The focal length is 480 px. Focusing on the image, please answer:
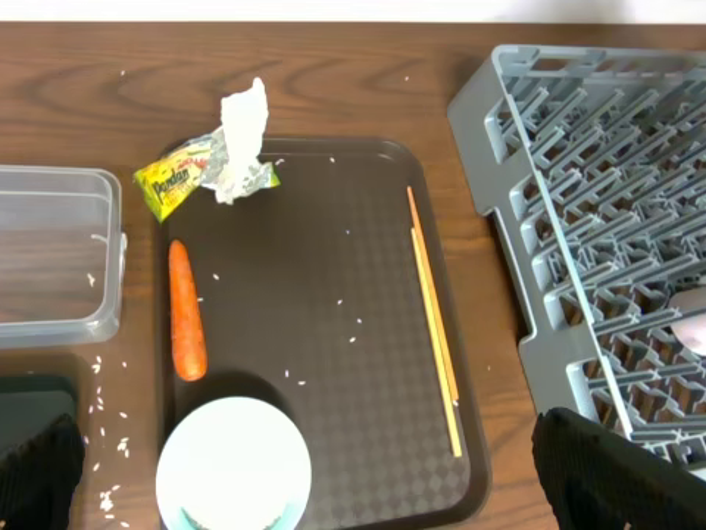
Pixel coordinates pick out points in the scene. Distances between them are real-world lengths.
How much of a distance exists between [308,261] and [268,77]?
0.794ft

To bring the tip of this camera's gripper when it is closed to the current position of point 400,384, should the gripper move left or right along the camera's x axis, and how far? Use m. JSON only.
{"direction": "right", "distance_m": 0.056}

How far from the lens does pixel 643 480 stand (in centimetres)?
7.0

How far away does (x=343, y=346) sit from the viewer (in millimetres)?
475

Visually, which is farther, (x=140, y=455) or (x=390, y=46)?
(x=390, y=46)

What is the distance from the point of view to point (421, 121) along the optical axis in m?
0.612

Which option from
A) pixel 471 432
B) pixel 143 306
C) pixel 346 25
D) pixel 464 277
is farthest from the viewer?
pixel 346 25

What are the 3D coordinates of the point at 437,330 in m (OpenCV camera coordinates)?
(0.087, 0.068, 0.510)

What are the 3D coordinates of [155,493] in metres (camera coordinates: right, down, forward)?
(-0.165, 0.191, 0.383)

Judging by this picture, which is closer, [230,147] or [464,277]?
[230,147]

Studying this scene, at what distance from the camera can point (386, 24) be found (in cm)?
65.8

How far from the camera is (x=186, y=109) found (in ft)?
1.716

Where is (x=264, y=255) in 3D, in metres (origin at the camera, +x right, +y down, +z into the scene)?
(-0.092, -0.010, 0.484)

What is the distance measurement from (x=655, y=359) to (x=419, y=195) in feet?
1.030

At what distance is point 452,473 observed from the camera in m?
0.462

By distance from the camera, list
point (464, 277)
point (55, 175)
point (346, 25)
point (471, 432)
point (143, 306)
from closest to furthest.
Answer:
point (55, 175) < point (143, 306) < point (471, 432) < point (464, 277) < point (346, 25)

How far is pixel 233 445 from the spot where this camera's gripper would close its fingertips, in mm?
337

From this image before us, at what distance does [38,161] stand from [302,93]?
30.1 centimetres

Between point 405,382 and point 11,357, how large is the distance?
36.2 centimetres

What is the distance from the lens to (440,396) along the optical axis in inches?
19.11

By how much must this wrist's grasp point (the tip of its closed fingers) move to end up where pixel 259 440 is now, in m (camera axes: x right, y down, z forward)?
(-0.070, 0.115, 0.303)

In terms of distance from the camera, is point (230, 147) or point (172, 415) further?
point (230, 147)

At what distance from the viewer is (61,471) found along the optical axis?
0.273 ft

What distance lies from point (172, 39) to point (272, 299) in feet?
1.128

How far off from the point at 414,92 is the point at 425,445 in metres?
0.428

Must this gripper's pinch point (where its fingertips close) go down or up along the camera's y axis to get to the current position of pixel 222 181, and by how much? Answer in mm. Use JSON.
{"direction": "up", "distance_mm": 116}

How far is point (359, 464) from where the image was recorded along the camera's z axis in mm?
439
